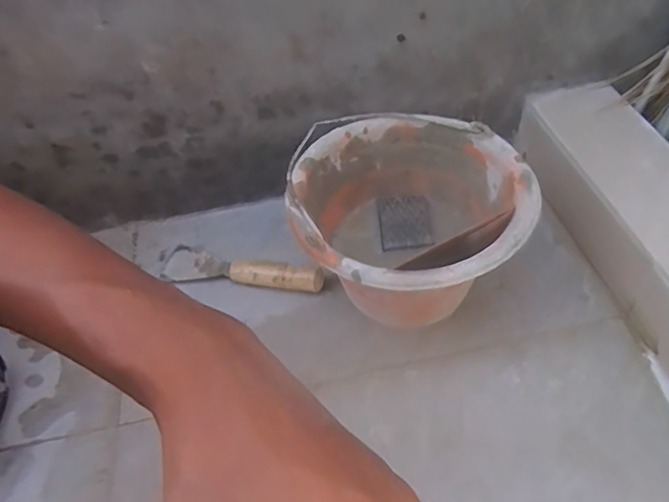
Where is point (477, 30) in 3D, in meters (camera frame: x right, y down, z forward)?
(0.179, -0.276, 0.655)

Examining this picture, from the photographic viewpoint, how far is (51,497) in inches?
20.92

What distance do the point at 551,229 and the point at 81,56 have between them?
2.041ft

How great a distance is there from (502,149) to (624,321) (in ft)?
0.81

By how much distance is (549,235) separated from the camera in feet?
2.33

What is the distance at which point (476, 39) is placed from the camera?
0.66 metres

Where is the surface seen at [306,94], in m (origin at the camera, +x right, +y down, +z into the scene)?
(-0.036, -0.204, 0.684)

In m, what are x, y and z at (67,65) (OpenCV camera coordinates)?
(-0.297, -0.206, 0.589)

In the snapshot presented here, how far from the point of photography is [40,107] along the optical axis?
61.2 centimetres

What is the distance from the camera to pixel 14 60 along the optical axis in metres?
0.57

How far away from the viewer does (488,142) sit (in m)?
0.59

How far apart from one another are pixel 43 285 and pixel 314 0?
1.653ft

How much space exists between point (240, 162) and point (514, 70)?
1.289 feet

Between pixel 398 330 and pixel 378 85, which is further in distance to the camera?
pixel 378 85

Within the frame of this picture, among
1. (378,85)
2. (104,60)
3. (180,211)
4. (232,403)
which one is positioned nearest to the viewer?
(232,403)

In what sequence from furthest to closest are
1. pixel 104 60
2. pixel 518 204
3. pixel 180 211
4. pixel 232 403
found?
pixel 180 211
pixel 104 60
pixel 518 204
pixel 232 403

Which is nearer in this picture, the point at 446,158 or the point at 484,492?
the point at 484,492

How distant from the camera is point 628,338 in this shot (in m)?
0.59

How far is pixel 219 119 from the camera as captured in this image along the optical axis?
0.69 metres

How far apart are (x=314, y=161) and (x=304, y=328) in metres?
0.20

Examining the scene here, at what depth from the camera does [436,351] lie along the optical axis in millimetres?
600

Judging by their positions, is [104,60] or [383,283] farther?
[104,60]

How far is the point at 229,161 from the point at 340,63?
0.20 meters
